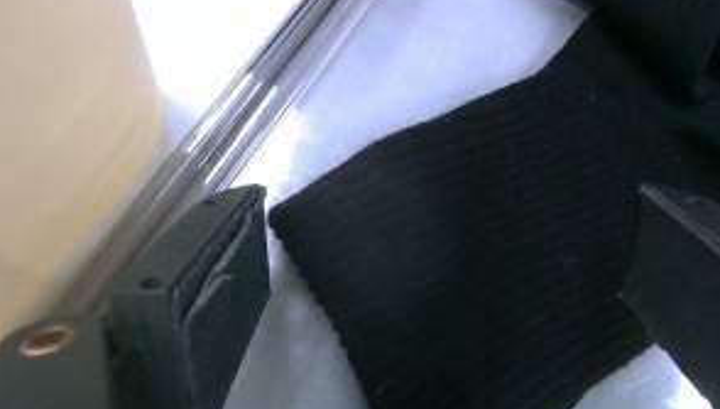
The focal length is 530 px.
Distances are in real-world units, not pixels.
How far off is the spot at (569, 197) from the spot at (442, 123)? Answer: 32 mm
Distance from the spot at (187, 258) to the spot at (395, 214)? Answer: 46 mm
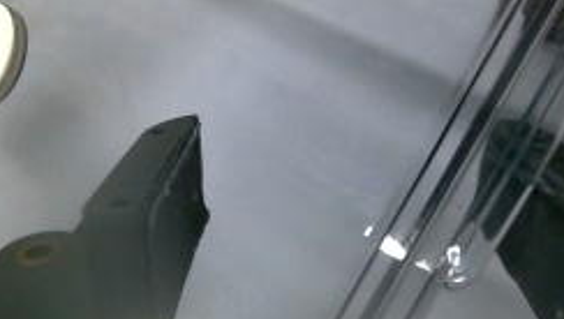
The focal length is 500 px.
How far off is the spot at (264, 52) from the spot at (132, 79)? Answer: 50 mm
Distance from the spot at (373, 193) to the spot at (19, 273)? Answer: 95 mm
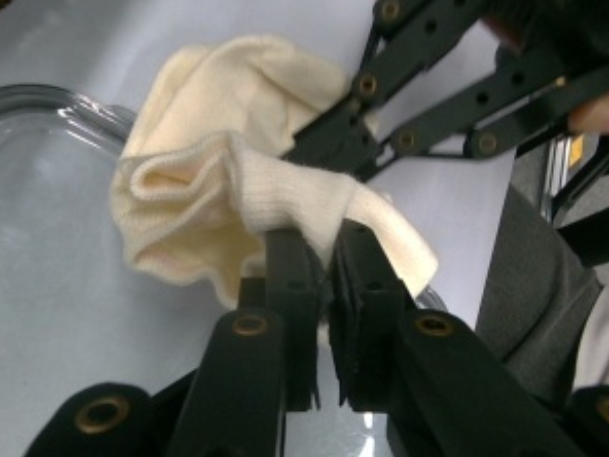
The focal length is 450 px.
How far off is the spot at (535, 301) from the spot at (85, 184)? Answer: 321 mm
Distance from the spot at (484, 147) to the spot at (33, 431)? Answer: 154 mm
